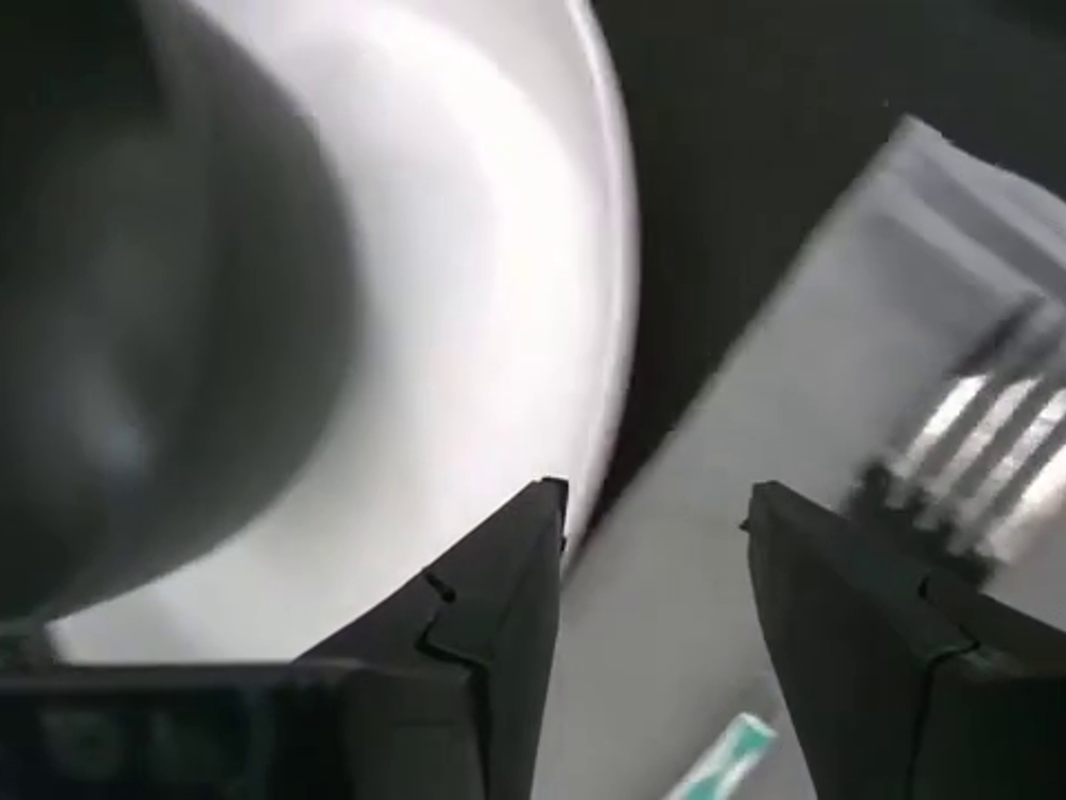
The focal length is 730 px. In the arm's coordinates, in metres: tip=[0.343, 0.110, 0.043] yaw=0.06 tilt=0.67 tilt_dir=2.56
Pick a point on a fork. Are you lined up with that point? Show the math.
Fork: at (987, 458)
Where the gripper would land if lowered straight down: (775, 491)
Offset right in the image: about 0.040 m
Offset up in the image: about 0.009 m
Image right, in the arm's axes = (cos(yaw), sin(yaw)) = (cos(0.06), sin(0.06)) = (0.998, 0.060)
Image up, in the arm's axes = (-sin(yaw), cos(yaw)) = (-0.060, 0.998)
Move = offset right * image right + offset up * image up = 0.040 * (0.998, 0.060) + 0.009 * (-0.060, 0.998) = (0.039, 0.011) m
Goal = tip + move = (0.343, 0.110) + (0.039, 0.011) = (0.382, 0.121) m
Distance to move = sqrt(0.039^2 + 0.011^2) = 0.041 m
Lined up (within 0.02 m)? 0.041 >= 0.02, so no
